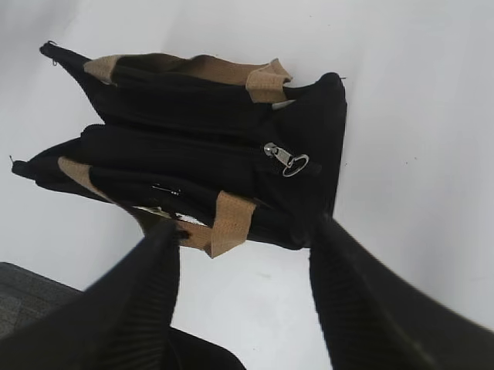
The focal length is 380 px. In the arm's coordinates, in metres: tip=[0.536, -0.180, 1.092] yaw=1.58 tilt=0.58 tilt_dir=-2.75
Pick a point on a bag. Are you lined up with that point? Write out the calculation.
Bag: at (201, 165)
Going straight down, the gripper lands at: (306, 223)
Gap right in the picture ≈ -0.058 m
Gap up in the picture ≈ 0.045 m
Picture right, in the arm's axes = (cos(yaw), sin(yaw)) = (cos(1.58), sin(1.58)) = (-0.009, 1.000)
Picture up, in the arm's axes = (-sin(yaw), cos(yaw)) = (-1.000, -0.009)
Move = gap right * picture right + gap up * picture up = -0.058 * (-0.009, 1.000) + 0.045 * (-1.000, -0.009) = (-0.044, -0.058) m
New position = tip + move = (0.536, -0.180) + (-0.044, -0.058) = (0.492, -0.238) m
Length of the move = sqrt((-0.044)^2 + (-0.058)^2) = 0.073 m
Lined up (within 0.02 m)? 0.073 >= 0.02, so no
